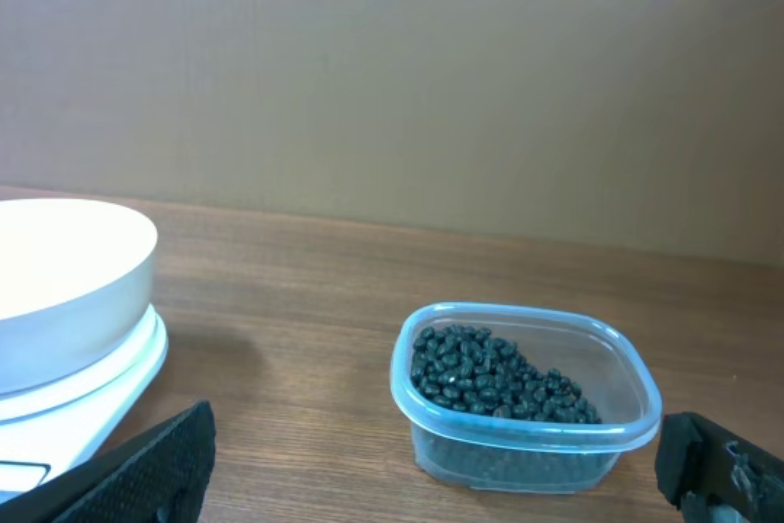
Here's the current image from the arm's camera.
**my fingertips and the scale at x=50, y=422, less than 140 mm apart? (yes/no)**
no

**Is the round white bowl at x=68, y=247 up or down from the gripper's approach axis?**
down

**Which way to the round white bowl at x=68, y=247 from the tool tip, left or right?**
left

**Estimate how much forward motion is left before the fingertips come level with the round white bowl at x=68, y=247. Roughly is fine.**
0.25 m

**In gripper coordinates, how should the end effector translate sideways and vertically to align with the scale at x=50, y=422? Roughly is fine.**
left by 0.23 m, down by 0.13 m

